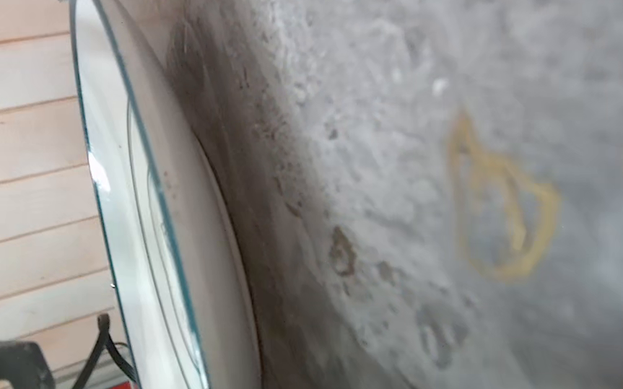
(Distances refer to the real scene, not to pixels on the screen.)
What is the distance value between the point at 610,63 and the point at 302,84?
0.045 meters

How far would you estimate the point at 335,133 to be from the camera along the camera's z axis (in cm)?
7.5

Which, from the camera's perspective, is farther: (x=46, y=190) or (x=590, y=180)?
(x=46, y=190)

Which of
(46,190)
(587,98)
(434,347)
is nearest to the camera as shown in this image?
(587,98)

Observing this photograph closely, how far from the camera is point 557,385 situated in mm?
53

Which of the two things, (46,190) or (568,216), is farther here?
(46,190)

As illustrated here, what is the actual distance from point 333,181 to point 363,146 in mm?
11

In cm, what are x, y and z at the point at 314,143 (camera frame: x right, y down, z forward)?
(0.0, -0.8, 8.1)

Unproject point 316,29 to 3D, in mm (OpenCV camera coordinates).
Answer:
(0, -23, 72)

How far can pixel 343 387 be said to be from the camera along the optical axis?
0.315 feet

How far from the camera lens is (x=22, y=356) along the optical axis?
5.04 inches

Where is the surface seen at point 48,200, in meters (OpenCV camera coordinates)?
(-0.284, 0.006, 0.479)

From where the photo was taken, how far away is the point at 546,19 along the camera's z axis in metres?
0.044

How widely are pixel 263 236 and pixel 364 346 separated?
0.122 feet

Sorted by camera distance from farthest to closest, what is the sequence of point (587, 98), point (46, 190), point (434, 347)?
point (46, 190) > point (434, 347) > point (587, 98)

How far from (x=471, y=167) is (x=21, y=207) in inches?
20.54

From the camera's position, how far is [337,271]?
86 millimetres

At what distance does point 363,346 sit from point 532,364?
0.110ft

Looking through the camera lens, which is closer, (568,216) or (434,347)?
(568,216)

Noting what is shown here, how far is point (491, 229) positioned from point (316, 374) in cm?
6.2

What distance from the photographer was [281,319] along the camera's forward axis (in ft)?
0.377

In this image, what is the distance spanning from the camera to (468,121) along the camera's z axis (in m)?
0.054

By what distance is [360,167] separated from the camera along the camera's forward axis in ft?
0.236
